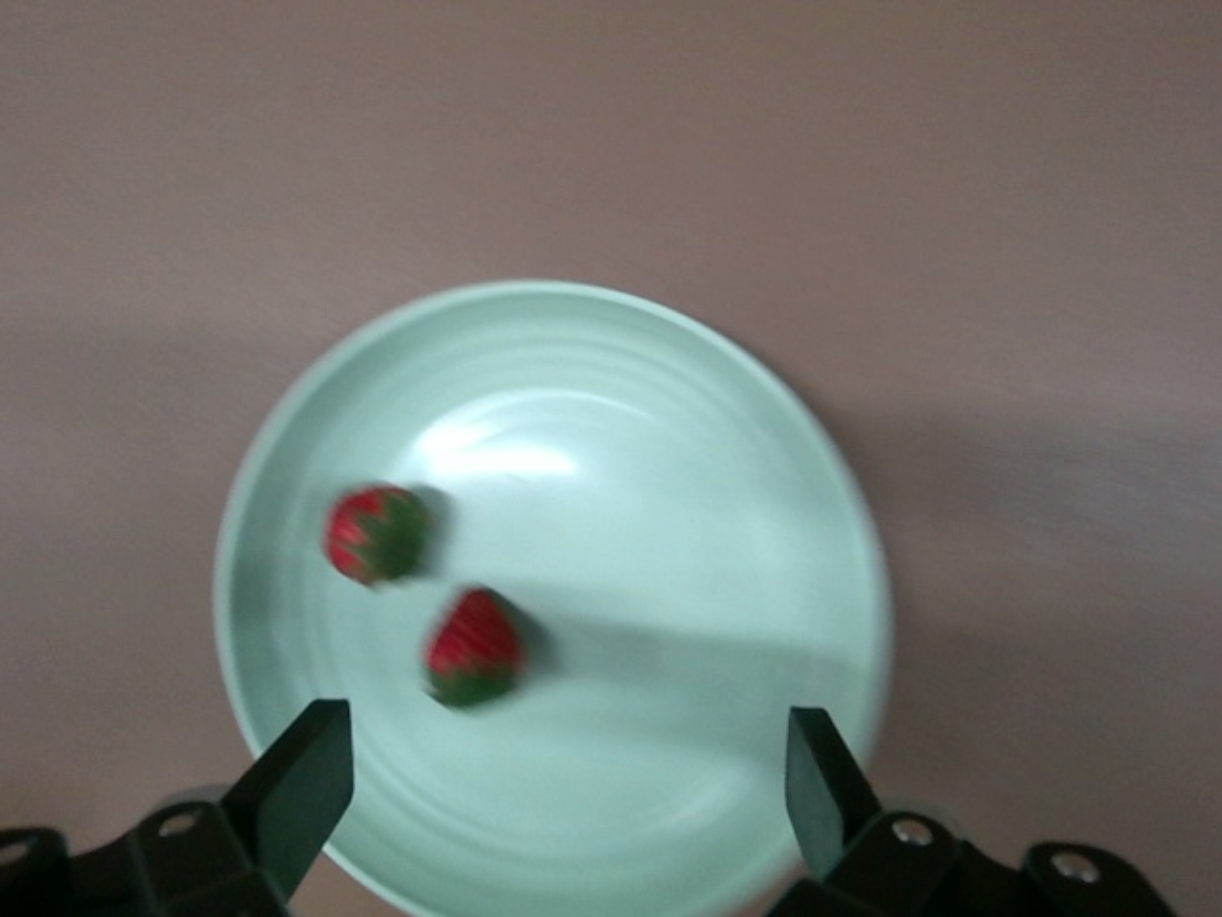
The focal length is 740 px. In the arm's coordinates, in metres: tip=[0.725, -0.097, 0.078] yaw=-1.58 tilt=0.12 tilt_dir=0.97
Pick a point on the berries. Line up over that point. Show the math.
Berries: at (379, 533)
Where the gripper would land: (607, 658)
Offset right in the image: about -0.063 m
Offset up in the image: about 0.042 m
Image right, in the arm's axes = (cos(yaw), sin(yaw)) = (cos(-1.58), sin(-1.58)) = (-0.009, -1.000)
Image up, in the arm's axes = (-sin(yaw), cos(yaw)) = (1.000, -0.009)
Move = offset right * image right + offset up * image up = -0.063 * (-0.009, -1.000) + 0.042 * (1.000, -0.009) = (0.043, 0.063) m
Target = tip + move = (0.725, -0.097) + (0.043, 0.063) = (0.768, -0.034) m
Length of the move = sqrt(0.043^2 + 0.063^2) = 0.076 m
Lined up before moving (within 0.02 m)? 0.076 >= 0.02, so no
